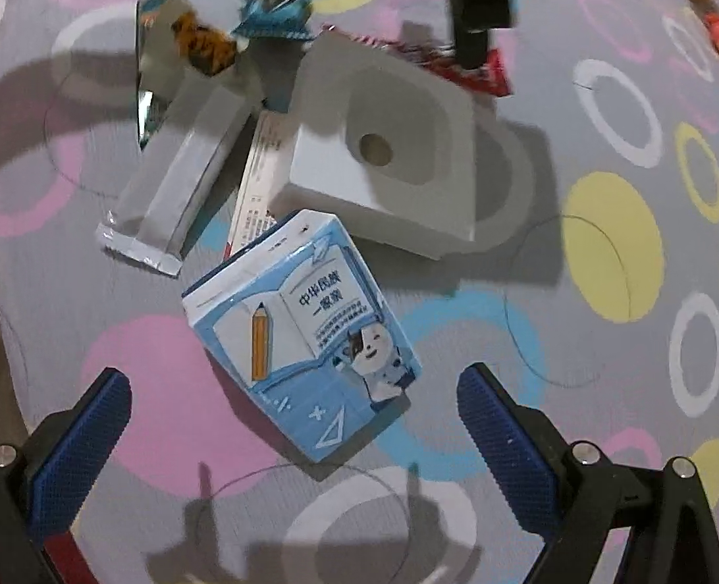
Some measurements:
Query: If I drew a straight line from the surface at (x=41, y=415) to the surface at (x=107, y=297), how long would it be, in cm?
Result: 8
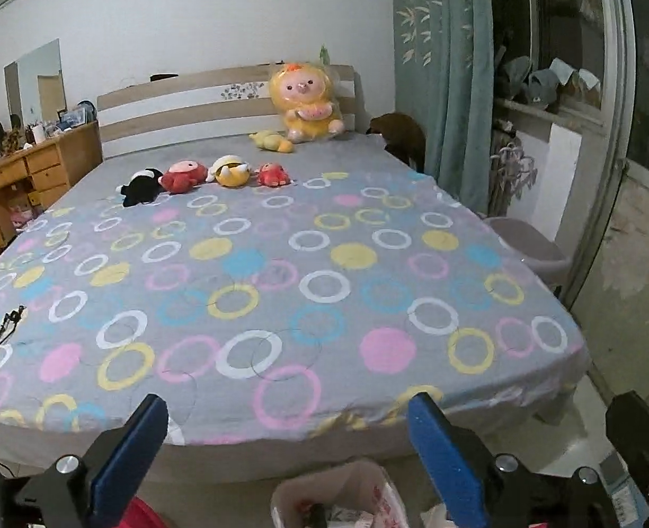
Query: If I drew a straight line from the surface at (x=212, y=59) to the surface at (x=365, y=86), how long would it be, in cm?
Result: 106
